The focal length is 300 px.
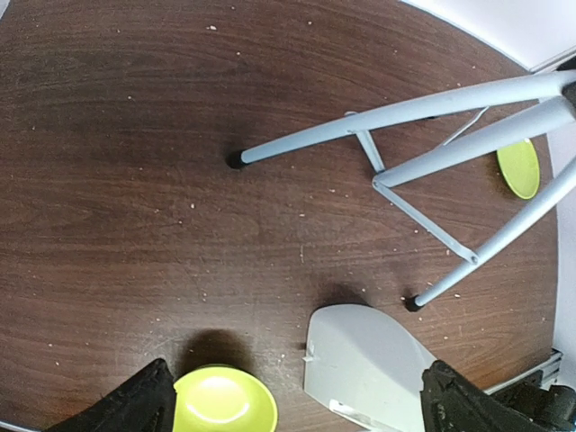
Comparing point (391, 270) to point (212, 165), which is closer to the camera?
point (212, 165)

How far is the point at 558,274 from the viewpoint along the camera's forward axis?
504 mm

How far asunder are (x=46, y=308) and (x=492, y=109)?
2.487 ft

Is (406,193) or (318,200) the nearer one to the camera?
(318,200)

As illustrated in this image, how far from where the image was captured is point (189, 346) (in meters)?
0.293

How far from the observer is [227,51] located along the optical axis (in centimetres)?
33.3

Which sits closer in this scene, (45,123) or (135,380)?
(135,380)

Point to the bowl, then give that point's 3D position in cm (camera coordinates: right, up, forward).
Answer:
(225, 405), at (-7.8, -19.9, 29.0)

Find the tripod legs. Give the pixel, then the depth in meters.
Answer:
(396,121), 0.183 meters

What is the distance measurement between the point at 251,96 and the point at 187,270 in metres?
0.212

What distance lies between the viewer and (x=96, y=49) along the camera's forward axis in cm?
28.4

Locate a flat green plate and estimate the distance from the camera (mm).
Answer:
(519, 168), 466 mm

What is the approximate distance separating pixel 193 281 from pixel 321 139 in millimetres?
192

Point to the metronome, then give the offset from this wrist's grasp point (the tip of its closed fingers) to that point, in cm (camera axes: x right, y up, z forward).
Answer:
(369,360), offset (6.1, -6.2, 14.2)

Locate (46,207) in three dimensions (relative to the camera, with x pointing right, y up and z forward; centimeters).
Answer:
(-27.8, 2.0, 25.9)

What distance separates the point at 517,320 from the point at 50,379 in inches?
28.69

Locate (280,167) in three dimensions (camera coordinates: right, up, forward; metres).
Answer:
(-0.018, 0.065, 0.339)

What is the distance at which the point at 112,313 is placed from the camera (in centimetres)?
27.3

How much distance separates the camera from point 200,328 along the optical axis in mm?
299

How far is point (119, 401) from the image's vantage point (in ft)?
0.204

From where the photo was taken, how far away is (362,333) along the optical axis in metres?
0.268
